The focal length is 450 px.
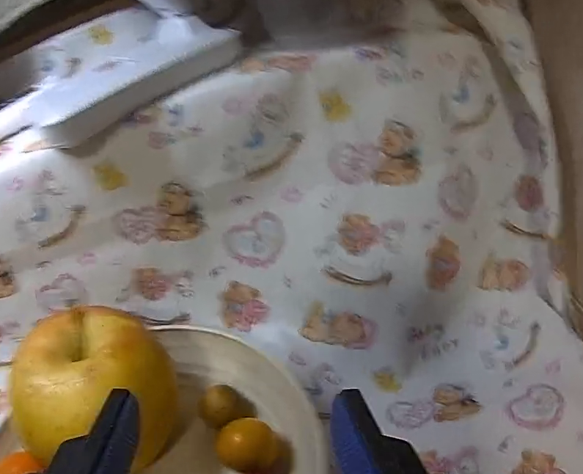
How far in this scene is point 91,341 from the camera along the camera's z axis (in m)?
0.191

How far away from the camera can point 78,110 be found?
0.668 ft

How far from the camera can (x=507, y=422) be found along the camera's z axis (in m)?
0.205

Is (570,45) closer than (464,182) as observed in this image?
Yes

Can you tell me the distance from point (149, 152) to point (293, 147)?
80 millimetres

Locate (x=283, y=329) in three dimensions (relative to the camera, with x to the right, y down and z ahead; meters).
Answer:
(-0.005, 0.059, 0.281)

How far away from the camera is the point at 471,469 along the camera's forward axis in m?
0.188

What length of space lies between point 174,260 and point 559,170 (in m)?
0.239

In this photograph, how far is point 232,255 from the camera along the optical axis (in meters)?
0.273

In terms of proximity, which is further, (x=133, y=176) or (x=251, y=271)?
(x=251, y=271)

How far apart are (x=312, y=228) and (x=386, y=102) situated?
8.6cm

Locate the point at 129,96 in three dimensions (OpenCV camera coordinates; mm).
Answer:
(-83, -76, 219)

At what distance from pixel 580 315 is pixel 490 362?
0.071m

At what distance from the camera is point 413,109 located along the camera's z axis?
247mm

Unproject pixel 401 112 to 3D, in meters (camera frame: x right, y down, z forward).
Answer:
(0.064, -0.072, 0.247)

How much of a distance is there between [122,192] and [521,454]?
0.847ft

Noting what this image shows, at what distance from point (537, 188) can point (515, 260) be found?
2.12 inches

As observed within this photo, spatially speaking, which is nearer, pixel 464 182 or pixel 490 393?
pixel 490 393

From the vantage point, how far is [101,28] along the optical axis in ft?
0.958

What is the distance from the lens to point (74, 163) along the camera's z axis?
8.98 inches

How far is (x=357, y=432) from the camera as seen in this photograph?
0.094 meters
